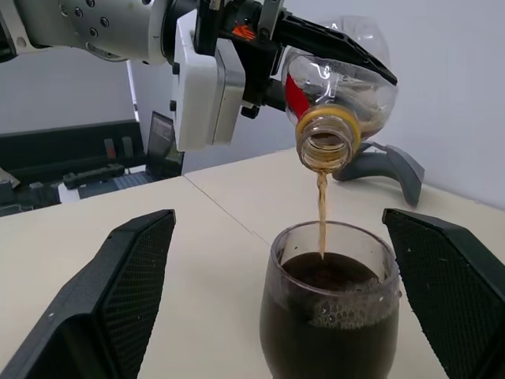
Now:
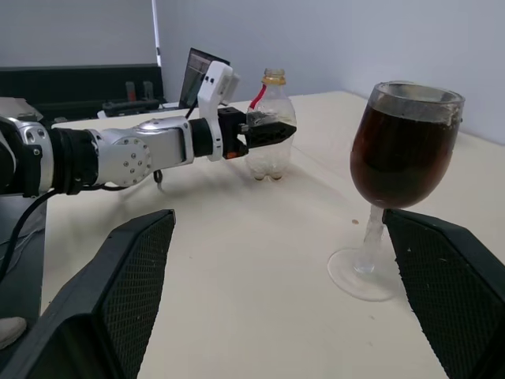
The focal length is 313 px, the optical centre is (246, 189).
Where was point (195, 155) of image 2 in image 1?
hidden
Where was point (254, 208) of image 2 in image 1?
[186, 337]
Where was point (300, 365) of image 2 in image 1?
out of view
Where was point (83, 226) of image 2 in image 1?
out of view
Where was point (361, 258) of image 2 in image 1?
out of view
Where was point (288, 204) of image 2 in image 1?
[230, 326]
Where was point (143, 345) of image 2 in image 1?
on the gripper
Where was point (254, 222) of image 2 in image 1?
[182, 364]
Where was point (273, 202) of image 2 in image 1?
[212, 325]
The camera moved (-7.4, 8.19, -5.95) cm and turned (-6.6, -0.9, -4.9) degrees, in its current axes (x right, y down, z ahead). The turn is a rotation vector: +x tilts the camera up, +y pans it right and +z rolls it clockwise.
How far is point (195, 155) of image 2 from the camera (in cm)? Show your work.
In image 1: hidden, so can't triangulate
Depth by eye ≈ 37.9 cm
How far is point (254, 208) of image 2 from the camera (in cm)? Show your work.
In image 1: (186, 337)
Lens distortion: small
Without the rotation = (186, 337) rotated by (6.6, 0.9, 4.9) degrees = (183, 290)
Shift in y = 290 - 208 = 82 px
Pixels from centre = 290 - 189 = 101 px
Depth = (focal length * move down - pixels from centre * move ahead) / shift = (313 * 8.19 - 101 * (-5.95)) / 82 = (2563.47 - (-600.95)) / 82 = 3164.42 / 82 = 38.6 cm
